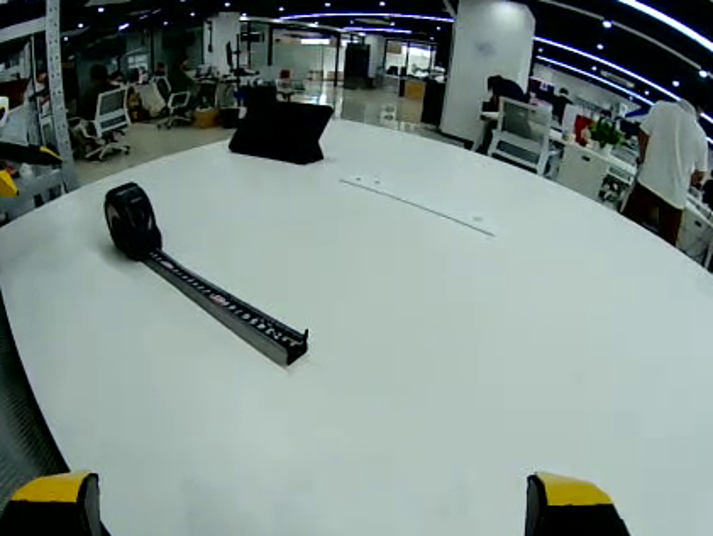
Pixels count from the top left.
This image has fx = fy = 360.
* **the point at [342, 341] distance from viewpoint (centimetres):** 31.2
* **the point at [478, 428] depth from viewpoint (centimetres):** 24.9
* **less depth (the point at [122, 289] vs the point at [212, 48]):** point at [122, 289]
* **the point at [449, 457] depth value (centimetres):** 22.6
